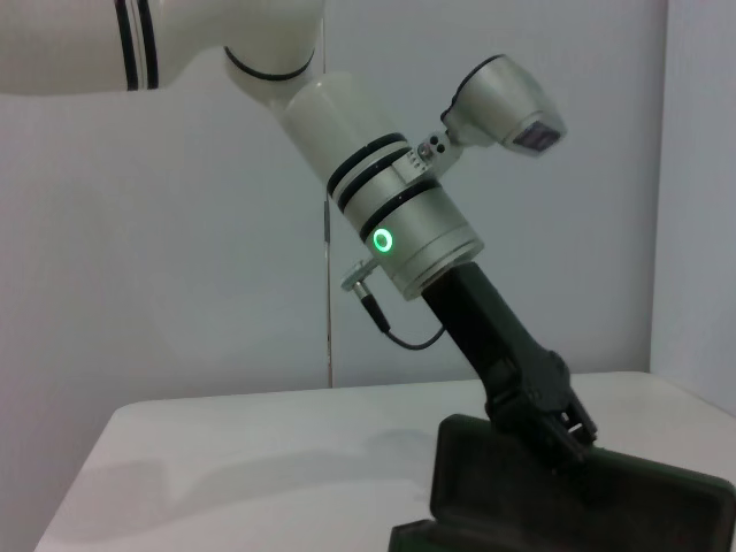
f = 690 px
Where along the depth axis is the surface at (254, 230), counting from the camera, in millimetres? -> Its depth is about 718 millimetres.
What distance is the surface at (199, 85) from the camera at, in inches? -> 26.7 inches from the camera.
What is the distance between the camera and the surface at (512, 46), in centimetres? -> It's roughly 72.2 centimetres from the lens.
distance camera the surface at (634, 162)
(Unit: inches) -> The camera is 30.4 inches from the surface at (634, 162).
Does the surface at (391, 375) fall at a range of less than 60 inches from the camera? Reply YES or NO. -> YES
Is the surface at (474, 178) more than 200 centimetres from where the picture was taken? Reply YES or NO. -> NO
